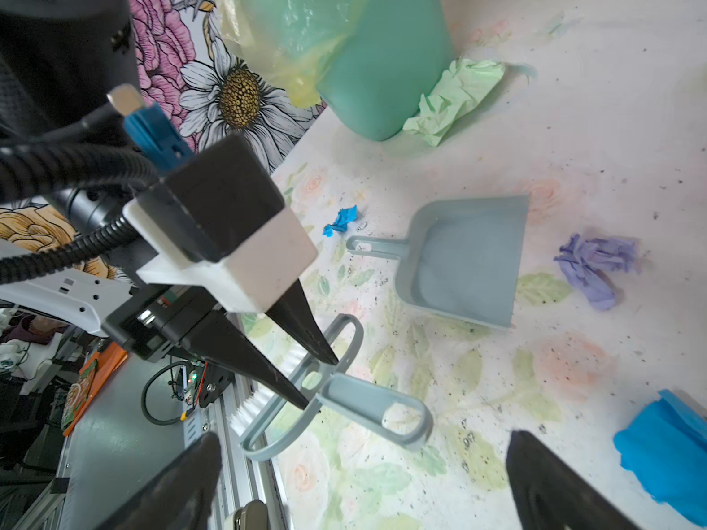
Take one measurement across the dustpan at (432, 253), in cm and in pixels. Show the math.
Real span ~ 11.6 cm
Edges: (424, 308), (441, 201)
Span in the image = sqrt((441 - 424)**2 + (308 - 201)**2) = 108 px
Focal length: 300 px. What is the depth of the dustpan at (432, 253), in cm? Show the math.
Distance = focal length * real span / span in the image = 300 * 11.6 / 108 = 32.2 cm
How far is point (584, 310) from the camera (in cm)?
22.9
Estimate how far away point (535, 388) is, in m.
0.226
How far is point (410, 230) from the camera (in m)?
0.332
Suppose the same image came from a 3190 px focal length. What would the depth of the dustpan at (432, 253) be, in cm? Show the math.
Distance = focal length * real span / span in the image = 3190 * 11.6 / 108 = 342.6 cm
